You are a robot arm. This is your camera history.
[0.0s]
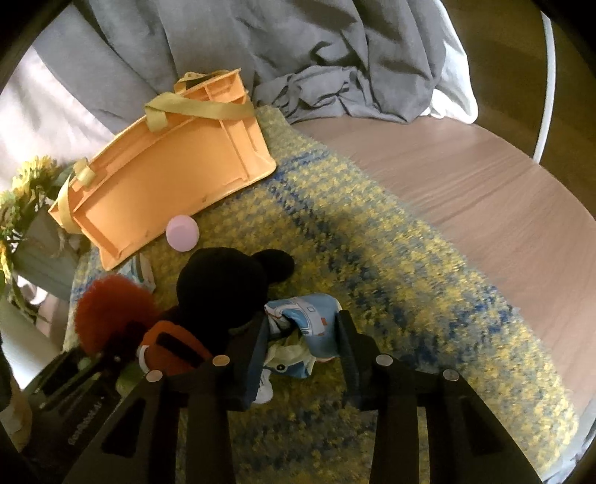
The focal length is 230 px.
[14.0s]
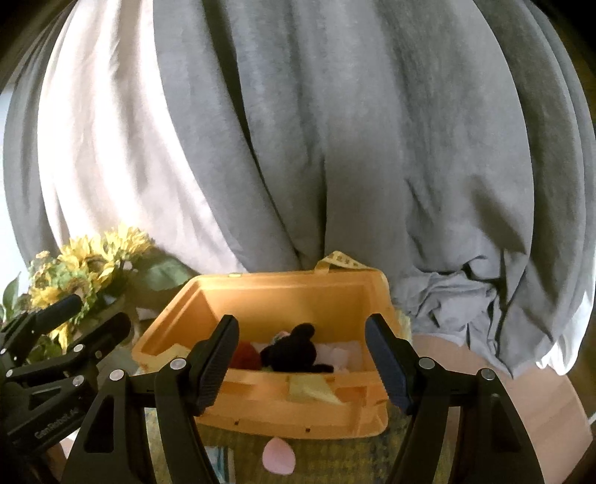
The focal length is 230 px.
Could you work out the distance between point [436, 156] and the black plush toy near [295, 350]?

0.322 m.

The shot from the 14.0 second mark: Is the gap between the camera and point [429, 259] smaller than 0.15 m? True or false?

False.

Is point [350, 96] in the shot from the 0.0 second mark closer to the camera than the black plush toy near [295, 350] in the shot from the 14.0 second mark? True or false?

False.

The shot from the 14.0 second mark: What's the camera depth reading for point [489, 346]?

0.279 m.

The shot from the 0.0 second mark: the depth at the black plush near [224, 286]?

0.132 m.

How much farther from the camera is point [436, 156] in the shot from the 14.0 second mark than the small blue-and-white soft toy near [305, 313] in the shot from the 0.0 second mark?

0.143 m.

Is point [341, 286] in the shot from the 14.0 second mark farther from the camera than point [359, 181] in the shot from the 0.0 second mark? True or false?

True.

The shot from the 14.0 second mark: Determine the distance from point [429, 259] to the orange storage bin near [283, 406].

0.340 m.

